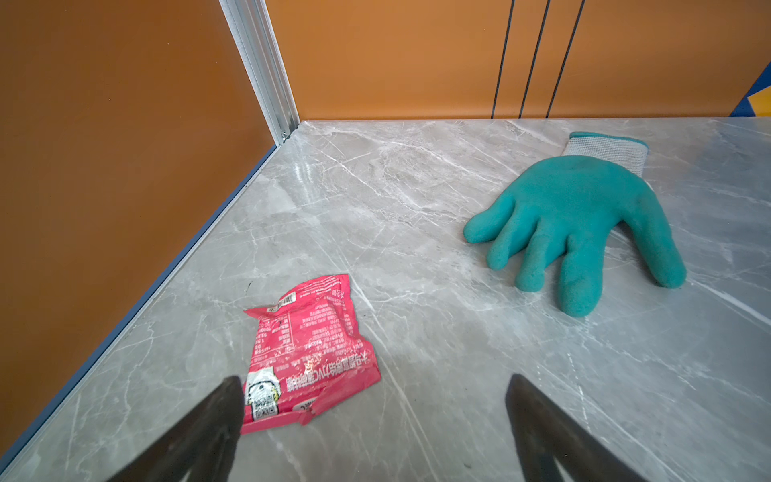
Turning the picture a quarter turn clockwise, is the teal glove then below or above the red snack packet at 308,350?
below
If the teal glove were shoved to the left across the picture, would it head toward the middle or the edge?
the middle
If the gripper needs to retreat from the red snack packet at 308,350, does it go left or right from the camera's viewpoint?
right
